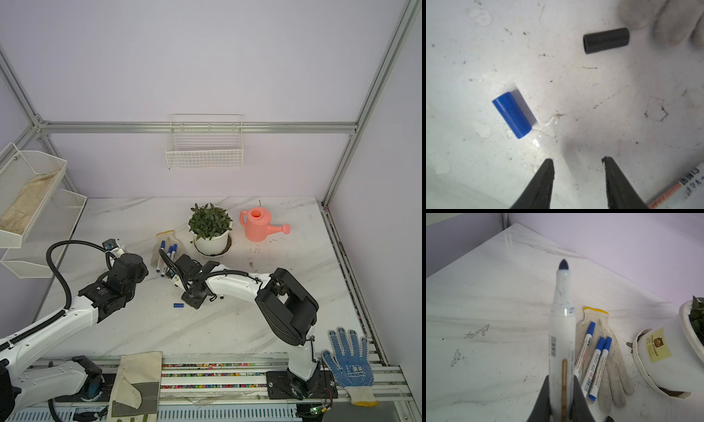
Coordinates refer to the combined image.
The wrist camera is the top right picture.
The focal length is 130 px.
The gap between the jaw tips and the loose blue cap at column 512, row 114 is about 0.060 meters.
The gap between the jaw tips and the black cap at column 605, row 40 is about 0.088 meters.
